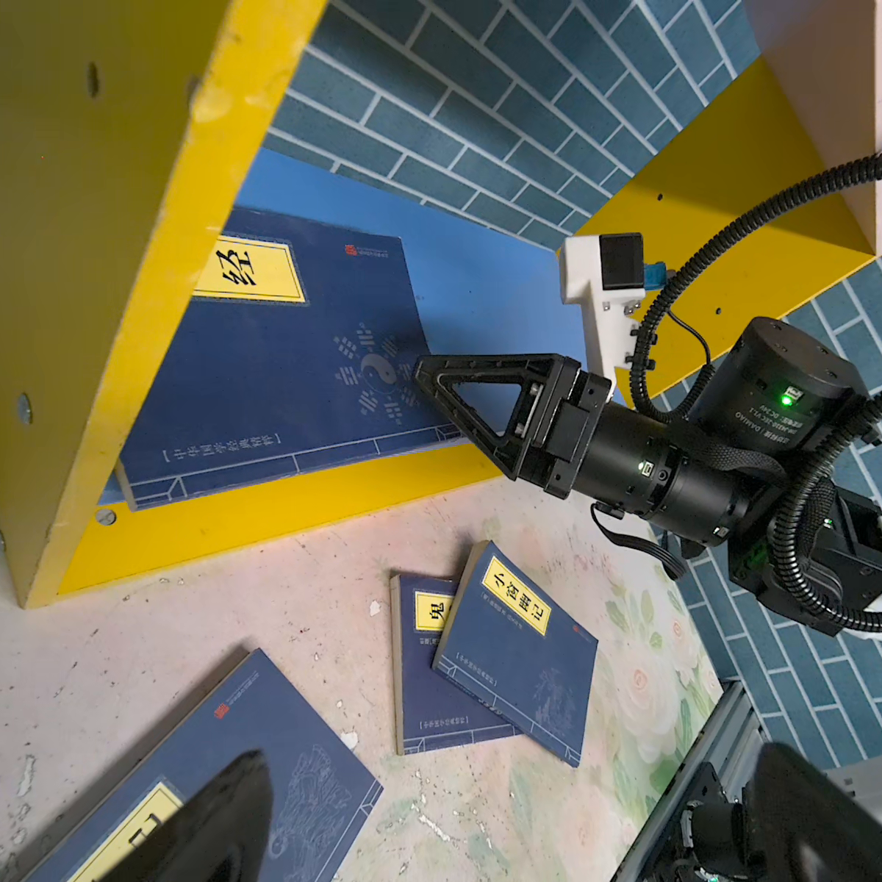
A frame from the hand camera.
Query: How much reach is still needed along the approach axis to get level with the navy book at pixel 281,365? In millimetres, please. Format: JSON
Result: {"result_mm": 183}
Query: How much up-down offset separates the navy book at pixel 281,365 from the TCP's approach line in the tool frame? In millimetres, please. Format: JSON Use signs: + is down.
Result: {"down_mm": -26}
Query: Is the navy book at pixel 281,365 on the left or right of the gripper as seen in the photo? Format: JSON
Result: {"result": "left"}
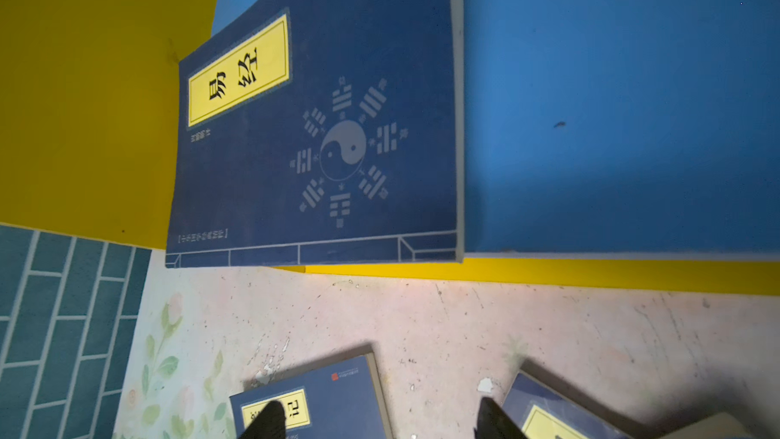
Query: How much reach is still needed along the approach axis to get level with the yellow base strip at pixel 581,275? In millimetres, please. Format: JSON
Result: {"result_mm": 107}
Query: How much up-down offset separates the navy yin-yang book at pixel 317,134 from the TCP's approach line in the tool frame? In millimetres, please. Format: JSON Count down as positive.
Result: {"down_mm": -71}
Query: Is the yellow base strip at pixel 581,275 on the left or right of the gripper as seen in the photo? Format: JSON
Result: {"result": "right"}
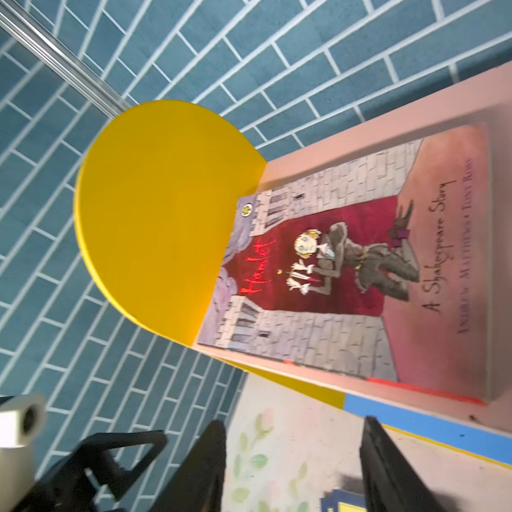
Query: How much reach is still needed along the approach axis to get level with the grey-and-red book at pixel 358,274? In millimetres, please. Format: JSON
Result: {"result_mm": 83}
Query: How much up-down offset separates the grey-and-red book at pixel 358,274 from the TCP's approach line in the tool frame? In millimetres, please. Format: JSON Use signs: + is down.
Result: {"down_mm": -11}
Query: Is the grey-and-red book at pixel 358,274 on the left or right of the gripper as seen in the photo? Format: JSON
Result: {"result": "right"}
